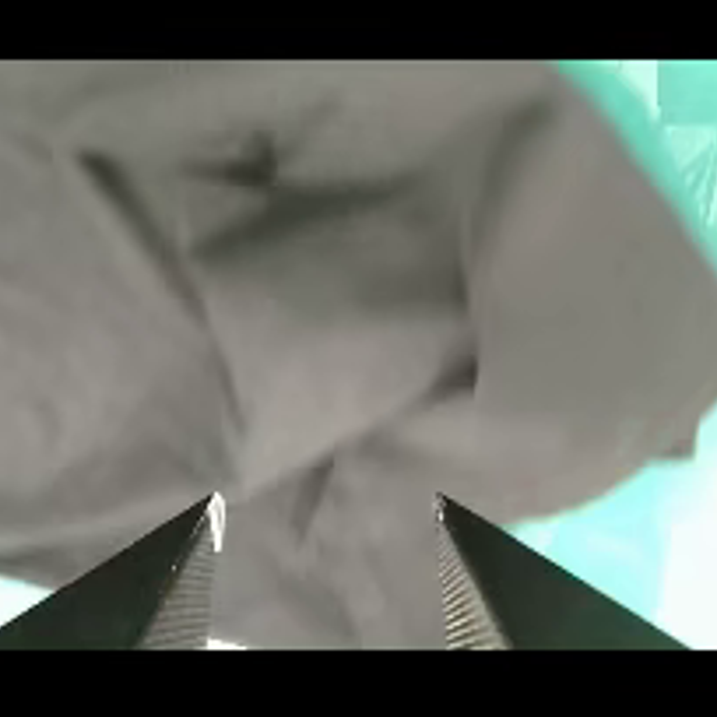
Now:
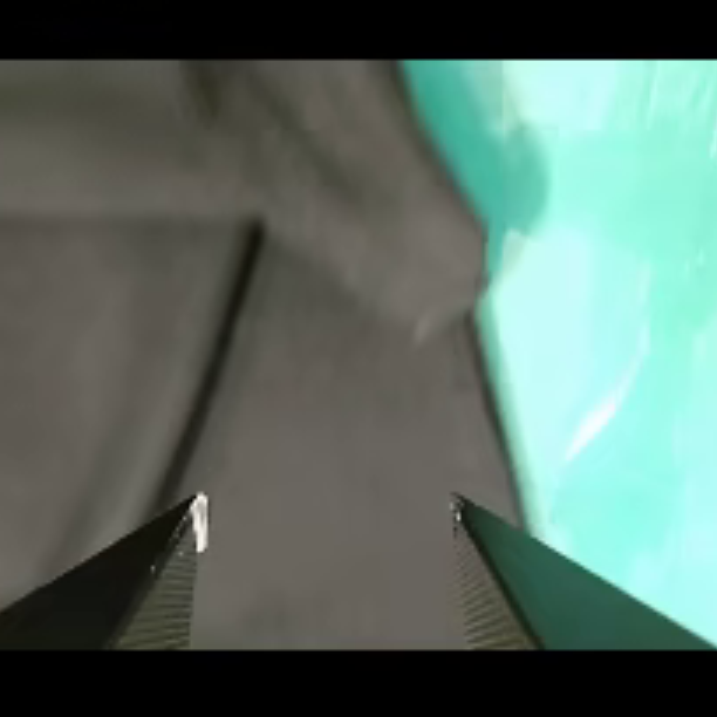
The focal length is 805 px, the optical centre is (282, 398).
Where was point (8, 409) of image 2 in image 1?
[140, 469]
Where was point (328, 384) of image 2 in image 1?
hidden
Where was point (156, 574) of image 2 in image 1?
on the gripper
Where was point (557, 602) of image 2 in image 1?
on the gripper
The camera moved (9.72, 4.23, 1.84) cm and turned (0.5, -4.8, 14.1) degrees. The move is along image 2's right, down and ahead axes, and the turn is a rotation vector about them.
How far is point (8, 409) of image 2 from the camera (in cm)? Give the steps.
Match in image 1: (140, 469)
Lens distortion: small
Corrected for the turn = (140, 469) rotated by (-0.5, 4.8, -14.1) degrees = (230, 499)
Shift in x = 230 - 8 = 222 px
Pixels from centre = 230 - 282 = -52 px
Depth = (focal length × move right - pixels from centre × move ahead) / shift = (805 × 9.72 - (-52) × 1.84) / 222 = (7824.6 - (-95.68)) / 222 = 7920.28 / 222 = 35.7 cm
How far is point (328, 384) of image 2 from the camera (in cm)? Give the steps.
Match in image 1: hidden, so can't triangulate
Depth ≈ 30.2 cm
